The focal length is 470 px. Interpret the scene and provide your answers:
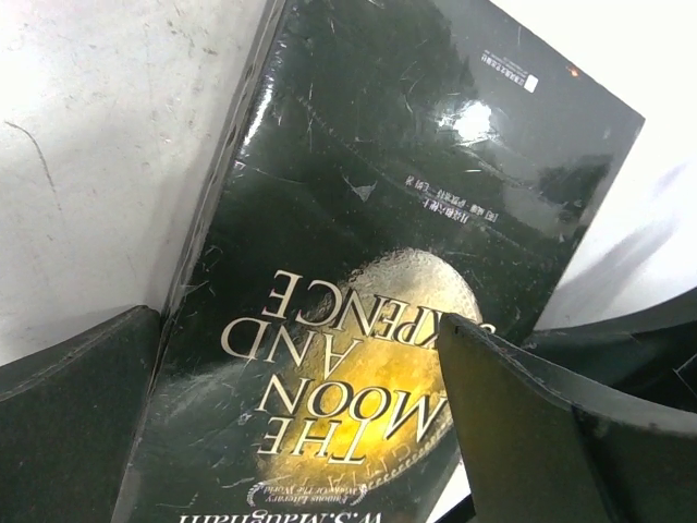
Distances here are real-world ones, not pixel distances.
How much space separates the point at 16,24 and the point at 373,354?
5.55 inches

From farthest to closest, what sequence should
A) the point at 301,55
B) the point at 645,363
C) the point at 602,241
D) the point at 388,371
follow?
the point at 602,241 → the point at 645,363 → the point at 388,371 → the point at 301,55

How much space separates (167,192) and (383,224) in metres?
0.068

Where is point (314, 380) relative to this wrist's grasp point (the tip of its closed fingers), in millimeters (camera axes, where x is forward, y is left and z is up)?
(16, -4, -23)

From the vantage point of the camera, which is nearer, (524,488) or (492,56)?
(524,488)

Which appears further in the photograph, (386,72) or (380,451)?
(380,451)

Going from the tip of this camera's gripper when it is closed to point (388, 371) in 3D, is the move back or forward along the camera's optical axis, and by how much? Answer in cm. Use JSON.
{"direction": "forward", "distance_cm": 3.0}

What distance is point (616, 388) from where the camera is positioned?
228mm

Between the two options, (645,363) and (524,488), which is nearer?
(524,488)

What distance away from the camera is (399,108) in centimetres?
14.4

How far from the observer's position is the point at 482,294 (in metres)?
0.187

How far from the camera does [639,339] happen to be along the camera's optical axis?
226mm

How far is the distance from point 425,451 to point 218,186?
0.145 metres

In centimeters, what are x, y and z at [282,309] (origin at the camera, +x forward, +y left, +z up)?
(14.9, 2.1, -1.5)

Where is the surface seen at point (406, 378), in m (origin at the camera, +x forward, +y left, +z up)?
(0.185, -0.022, -0.045)

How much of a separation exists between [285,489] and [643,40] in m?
0.244

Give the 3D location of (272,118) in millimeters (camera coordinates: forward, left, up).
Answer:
(128, 21, 39)

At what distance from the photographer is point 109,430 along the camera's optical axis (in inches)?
4.30

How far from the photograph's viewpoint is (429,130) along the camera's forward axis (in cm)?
15.2

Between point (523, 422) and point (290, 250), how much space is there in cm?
8.0

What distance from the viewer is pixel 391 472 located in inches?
7.88

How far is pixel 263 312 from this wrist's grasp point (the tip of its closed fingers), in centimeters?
1.1

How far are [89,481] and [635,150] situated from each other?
271 mm

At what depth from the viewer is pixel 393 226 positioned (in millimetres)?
157

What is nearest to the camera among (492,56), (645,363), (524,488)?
(524,488)

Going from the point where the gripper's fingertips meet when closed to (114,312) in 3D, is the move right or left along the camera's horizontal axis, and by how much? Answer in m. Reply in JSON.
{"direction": "left", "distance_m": 0.056}

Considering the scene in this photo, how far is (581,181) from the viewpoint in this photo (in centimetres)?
19.3
